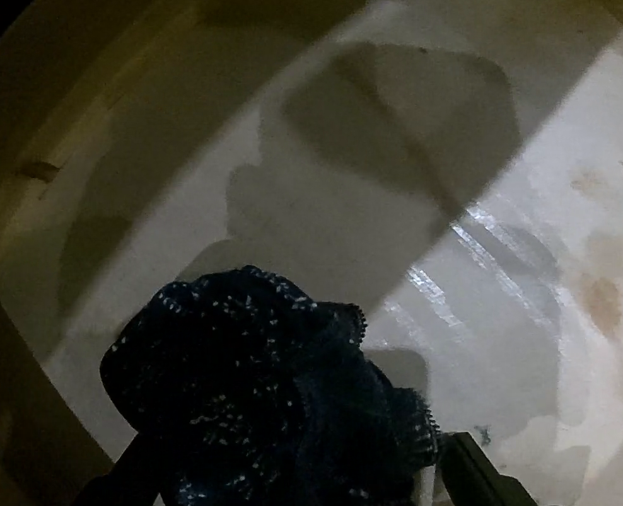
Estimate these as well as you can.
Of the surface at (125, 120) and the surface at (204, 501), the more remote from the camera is the surface at (125, 120).
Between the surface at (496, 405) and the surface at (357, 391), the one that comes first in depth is the surface at (357, 391).
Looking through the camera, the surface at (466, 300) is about 111 millimeters away.
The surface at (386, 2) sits 136 millimeters from the camera.
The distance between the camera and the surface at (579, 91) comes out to 120 millimeters.
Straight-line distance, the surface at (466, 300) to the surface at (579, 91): 103 millimeters.
